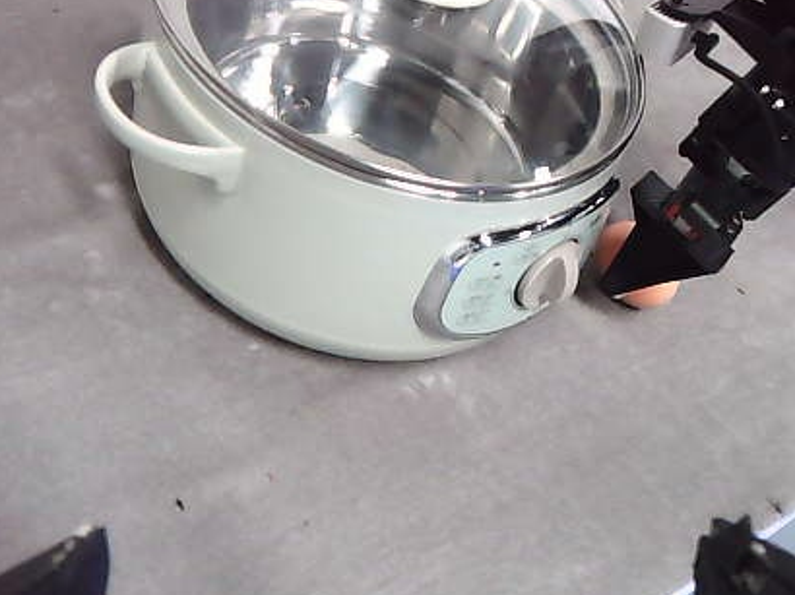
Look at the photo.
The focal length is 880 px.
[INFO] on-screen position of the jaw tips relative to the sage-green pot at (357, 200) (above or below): Below
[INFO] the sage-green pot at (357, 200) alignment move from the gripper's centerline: Left 0.8 inches, up 0.5 inches
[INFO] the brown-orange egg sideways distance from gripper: Right 5.7 inches
